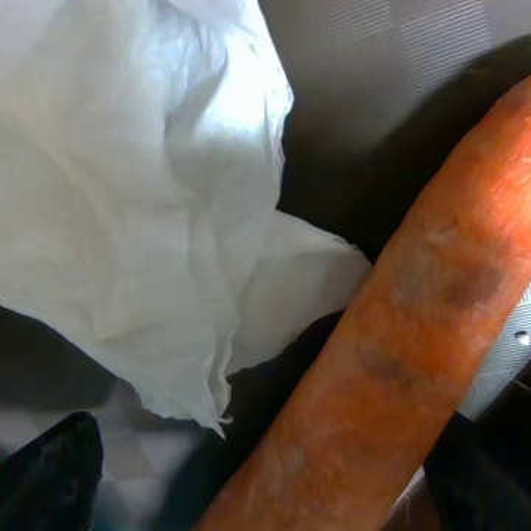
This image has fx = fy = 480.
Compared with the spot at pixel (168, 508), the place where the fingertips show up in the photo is higher.
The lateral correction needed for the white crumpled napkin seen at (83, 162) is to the left.
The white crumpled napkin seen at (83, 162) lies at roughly 0.070 m from the camera.
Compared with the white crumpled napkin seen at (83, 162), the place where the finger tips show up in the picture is lower.
